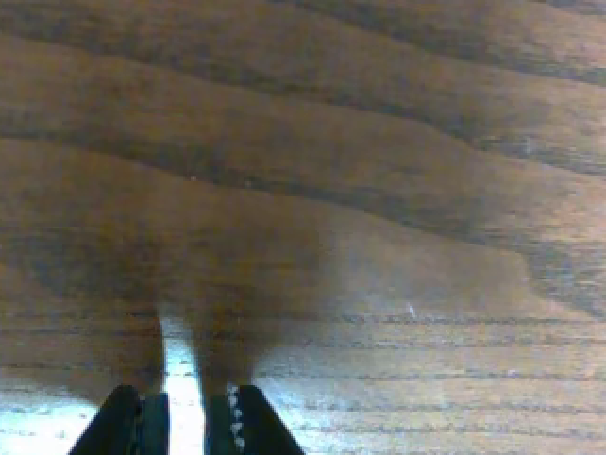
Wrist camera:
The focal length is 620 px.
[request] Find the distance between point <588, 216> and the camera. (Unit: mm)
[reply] 109 mm
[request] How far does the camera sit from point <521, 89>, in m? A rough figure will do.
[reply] 0.10 m
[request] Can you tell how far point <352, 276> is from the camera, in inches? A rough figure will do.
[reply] 4 in
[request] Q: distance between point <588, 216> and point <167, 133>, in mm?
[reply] 69 mm
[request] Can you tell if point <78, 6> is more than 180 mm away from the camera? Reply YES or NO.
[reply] NO
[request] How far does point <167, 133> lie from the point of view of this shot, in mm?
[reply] 88 mm
